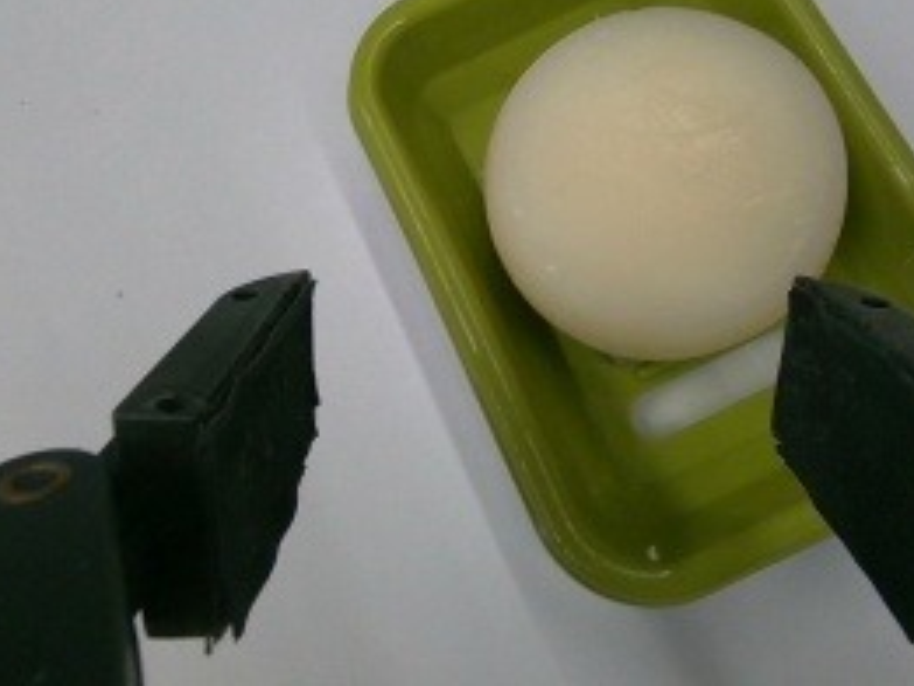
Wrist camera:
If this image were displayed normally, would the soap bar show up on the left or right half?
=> right
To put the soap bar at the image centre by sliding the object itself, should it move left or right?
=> left
